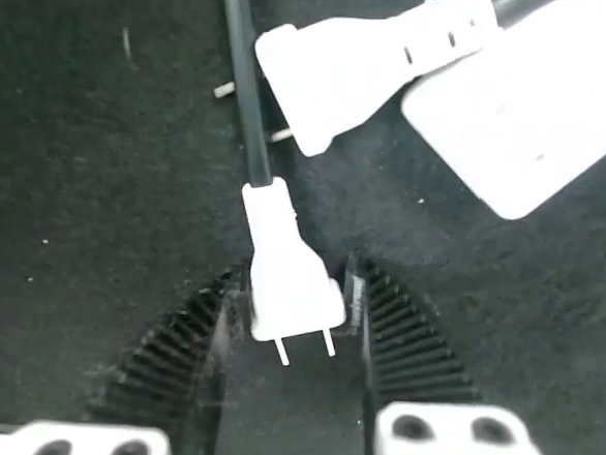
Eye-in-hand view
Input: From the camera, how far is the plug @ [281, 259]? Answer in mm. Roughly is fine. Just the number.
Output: 102
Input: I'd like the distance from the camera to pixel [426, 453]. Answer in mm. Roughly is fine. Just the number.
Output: 73
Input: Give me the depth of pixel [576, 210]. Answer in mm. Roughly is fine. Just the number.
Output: 111
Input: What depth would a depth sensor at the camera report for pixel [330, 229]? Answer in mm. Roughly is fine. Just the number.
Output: 112
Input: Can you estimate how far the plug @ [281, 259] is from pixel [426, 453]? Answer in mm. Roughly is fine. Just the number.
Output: 46
